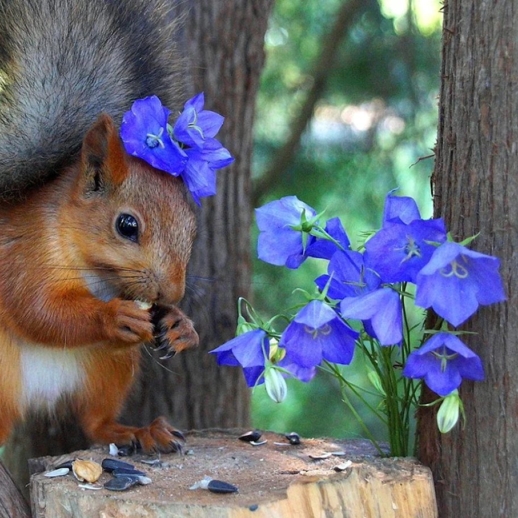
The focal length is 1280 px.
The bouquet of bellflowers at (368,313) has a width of 101 mm.
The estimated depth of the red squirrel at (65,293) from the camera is 576 mm.
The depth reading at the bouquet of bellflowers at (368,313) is 481 mm.
